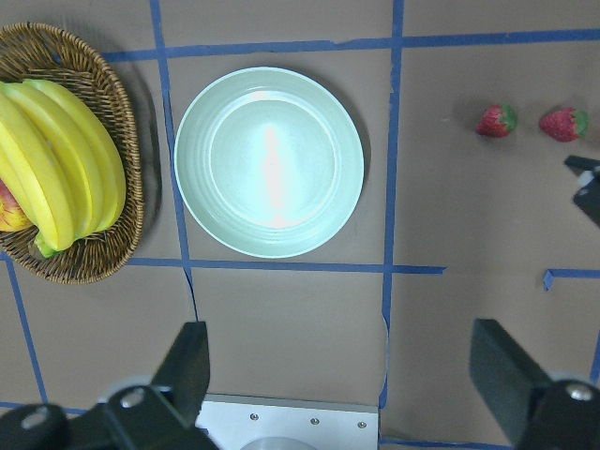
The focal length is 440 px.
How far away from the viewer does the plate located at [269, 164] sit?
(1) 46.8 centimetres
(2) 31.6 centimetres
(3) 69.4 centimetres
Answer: (1)
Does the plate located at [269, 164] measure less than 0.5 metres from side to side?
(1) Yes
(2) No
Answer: (1)
